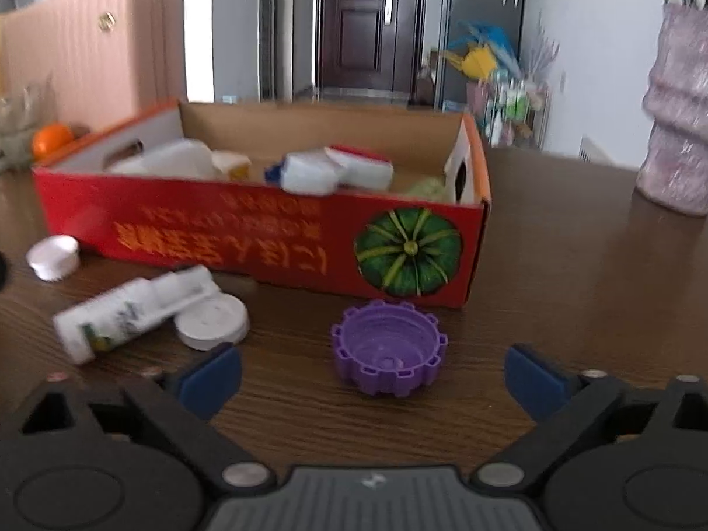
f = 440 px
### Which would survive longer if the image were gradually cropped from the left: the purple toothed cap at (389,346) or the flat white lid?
the purple toothed cap

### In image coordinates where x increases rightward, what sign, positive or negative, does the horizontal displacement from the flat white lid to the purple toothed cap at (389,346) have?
positive

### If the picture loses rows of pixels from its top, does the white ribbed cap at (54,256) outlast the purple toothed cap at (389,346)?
no

